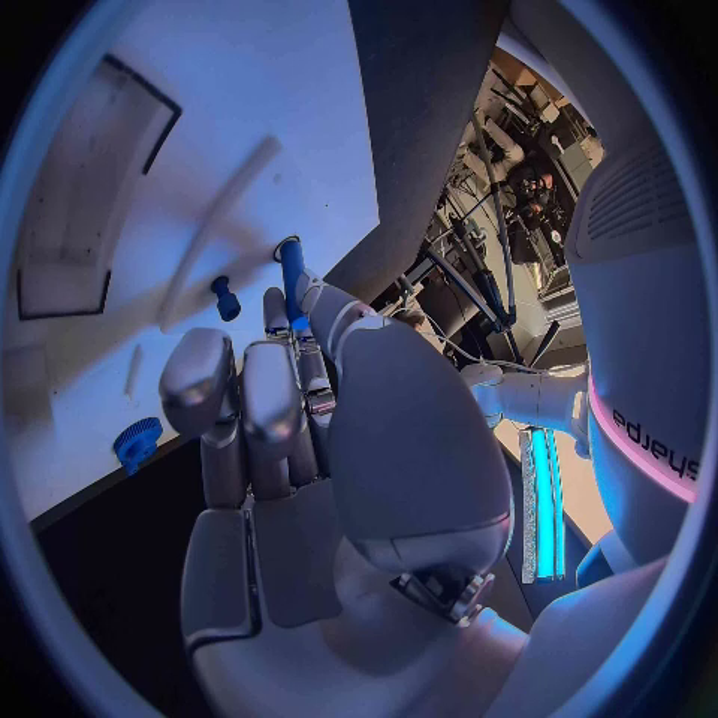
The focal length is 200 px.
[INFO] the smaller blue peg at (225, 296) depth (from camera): 103 millimetres.
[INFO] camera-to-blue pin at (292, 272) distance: 122 millimetres.
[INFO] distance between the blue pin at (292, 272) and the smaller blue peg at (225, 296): 44 millimetres.
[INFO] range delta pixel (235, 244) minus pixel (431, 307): -1310 millimetres.
